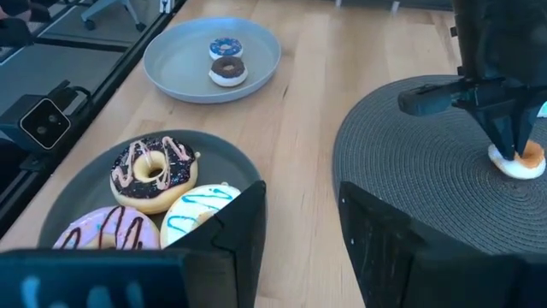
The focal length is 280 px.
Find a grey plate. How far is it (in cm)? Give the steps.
Location: (171, 73)
Edges: (144, 65), (280, 56)
Size in the image = √((280 - 144)² + (65 - 56)²) = 136 px
Actual size ≈ 18.8 cm
Depth = focal length · actual size / size in the image = 280 · 18.8 / 136 = 38.7 cm
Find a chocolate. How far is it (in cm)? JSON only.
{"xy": [153, 174], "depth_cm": 27.6}
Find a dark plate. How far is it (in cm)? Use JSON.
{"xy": [69, 192], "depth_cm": 26.1}
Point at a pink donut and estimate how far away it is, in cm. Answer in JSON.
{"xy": [112, 231], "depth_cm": 22.3}
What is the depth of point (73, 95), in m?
0.329
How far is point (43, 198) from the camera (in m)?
0.276
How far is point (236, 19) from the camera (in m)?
0.453
